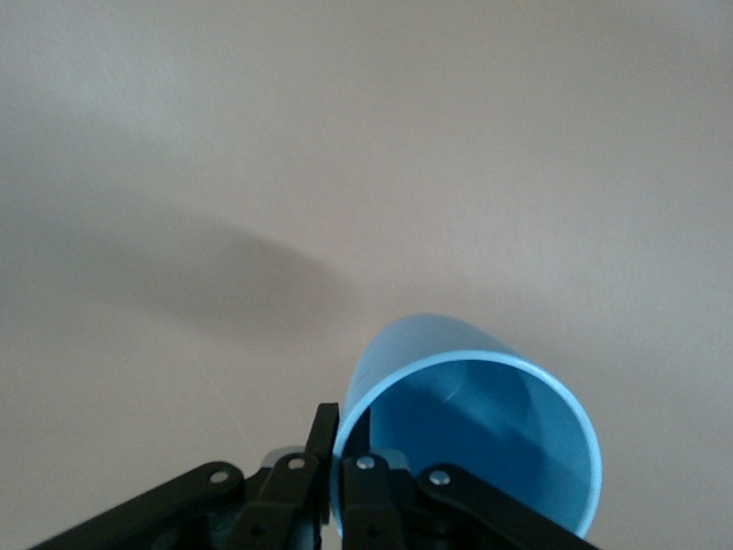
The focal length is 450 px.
The z-distance from the camera to pixel (581, 97) is 32.2 centimeters.
Looking at pixel (370, 454) and pixel (99, 238), what sits nearer the lens is pixel (370, 454).
Pixel (569, 69) has a depth from the camera of 31.8 centimeters.
The distance from pixel (370, 454) to pixel (99, 238) is 27.1 centimeters.
Pixel (52, 362) sits 31.4 centimeters from the camera.
distance from pixel (581, 97) to pixel (52, 362) is roughly 42.8 centimeters
